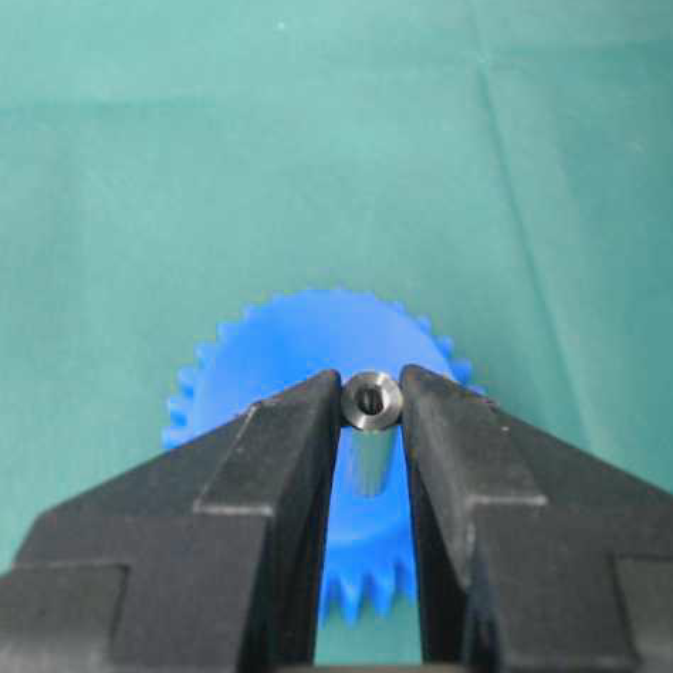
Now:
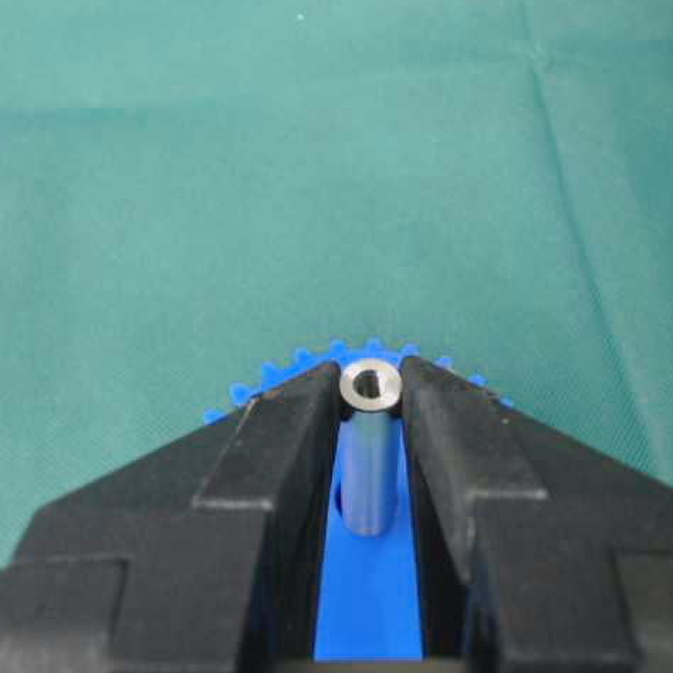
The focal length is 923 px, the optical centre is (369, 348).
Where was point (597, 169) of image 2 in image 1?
[535, 157]
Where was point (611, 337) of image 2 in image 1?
[544, 297]
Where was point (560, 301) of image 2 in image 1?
[501, 267]
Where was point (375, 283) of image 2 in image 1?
[344, 251]
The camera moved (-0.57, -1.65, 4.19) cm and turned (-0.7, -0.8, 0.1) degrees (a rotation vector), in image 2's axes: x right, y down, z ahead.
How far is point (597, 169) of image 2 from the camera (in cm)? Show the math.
In image 1: (535, 157)
Lens distortion: small
Corrected for the turn = (535, 157) rotated by (0.7, 0.8, -0.1) degrees = (548, 144)
Parallax in x = 548 - 597 = -49 px
Pixels from centre = 548 - 369 = 179 px
Depth = (focal length × move right - pixels from centre × move ahead) / parallax = (923 × (-0.57) - 179 × 4.19) / (-49) = (-526.11 - 750.01) / (-49) = -1276.12 / (-49) = 26.0 cm
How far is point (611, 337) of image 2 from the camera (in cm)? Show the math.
In image 1: (544, 297)
Lens distortion: small
Corrected for the turn = (544, 297) rotated by (0.7, 0.8, -0.1) degrees = (557, 285)
Parallax in x = 557 - 611 = -54 px
Pixels from centre = 557 - 369 = 188 px
Depth = (focal length × move right - pixels from centre × move ahead) / parallax = (923 × (-0.57) - 188 × 4.19) / (-54) = (-526.11 - 787.72) / (-54) = -1313.83 / (-54) = 24.3 cm
